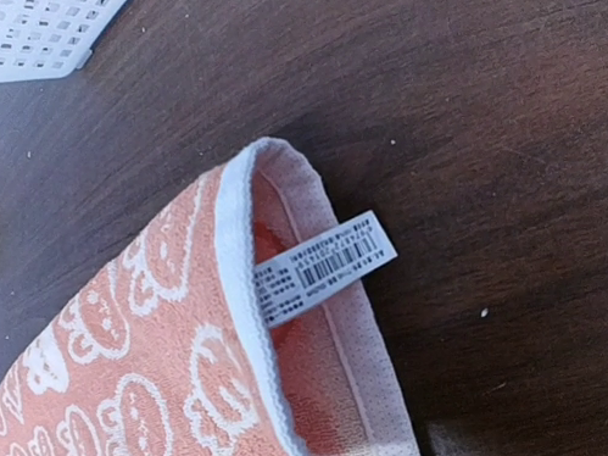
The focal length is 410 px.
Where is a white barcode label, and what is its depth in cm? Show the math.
Location: (299, 279)
Endpoints: (307, 240), (333, 293)
Apparent span = √((333 − 307)² + (293 − 240)²) = 59 px
Real span ≈ 1.5 cm
Depth = focal length × real span ÷ apparent span = 410 × 1.5 ÷ 59 = 10.4 cm
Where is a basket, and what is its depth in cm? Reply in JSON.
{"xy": [40, 49], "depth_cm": 16.6}
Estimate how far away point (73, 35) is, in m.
0.175
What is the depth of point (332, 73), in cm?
12.5
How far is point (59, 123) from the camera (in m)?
0.222
